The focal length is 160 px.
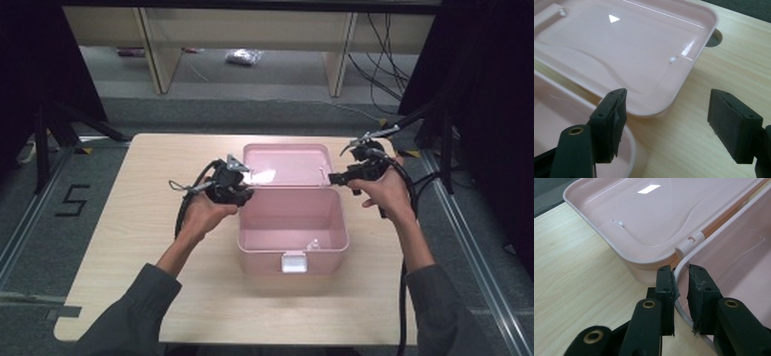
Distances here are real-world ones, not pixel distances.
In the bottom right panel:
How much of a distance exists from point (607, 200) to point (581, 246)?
0.12 metres

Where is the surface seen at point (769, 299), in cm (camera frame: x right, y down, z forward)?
(15.2, 4.2, 19.4)

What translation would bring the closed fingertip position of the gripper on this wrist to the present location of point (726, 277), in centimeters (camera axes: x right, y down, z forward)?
(8.2, 0.7, 10.1)

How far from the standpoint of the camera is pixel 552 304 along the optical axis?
238 millimetres

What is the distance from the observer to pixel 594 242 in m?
0.28

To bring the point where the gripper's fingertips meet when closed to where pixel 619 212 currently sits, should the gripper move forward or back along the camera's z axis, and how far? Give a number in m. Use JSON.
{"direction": "forward", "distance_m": 0.066}

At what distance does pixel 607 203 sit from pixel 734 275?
188mm

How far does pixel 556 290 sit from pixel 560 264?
0.151 feet

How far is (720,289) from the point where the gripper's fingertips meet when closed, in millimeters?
120

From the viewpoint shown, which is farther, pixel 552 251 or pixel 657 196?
pixel 552 251

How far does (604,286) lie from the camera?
241mm

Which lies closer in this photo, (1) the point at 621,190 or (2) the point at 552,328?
(1) the point at 621,190

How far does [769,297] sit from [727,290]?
0.05m

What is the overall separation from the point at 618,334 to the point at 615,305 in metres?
0.17

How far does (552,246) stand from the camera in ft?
0.95

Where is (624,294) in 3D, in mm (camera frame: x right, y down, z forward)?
(-38, 39, 231)

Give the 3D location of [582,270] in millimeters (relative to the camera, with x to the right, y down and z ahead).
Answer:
(-107, 5, 259)

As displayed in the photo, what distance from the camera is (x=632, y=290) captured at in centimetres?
23.2

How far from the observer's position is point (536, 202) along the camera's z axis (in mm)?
1374

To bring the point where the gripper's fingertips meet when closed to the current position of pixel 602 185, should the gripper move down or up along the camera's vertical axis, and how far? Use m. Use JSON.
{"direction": "up", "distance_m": 0.106}

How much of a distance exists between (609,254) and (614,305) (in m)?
0.09

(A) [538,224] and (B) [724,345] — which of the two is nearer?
(B) [724,345]

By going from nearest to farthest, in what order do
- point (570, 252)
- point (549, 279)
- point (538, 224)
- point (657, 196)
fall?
point (657, 196)
point (549, 279)
point (570, 252)
point (538, 224)

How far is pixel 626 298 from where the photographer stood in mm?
228

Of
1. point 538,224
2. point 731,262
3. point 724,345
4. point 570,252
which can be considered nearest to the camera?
point 724,345

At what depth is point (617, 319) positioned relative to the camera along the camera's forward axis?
0.22m

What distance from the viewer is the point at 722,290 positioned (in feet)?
0.68
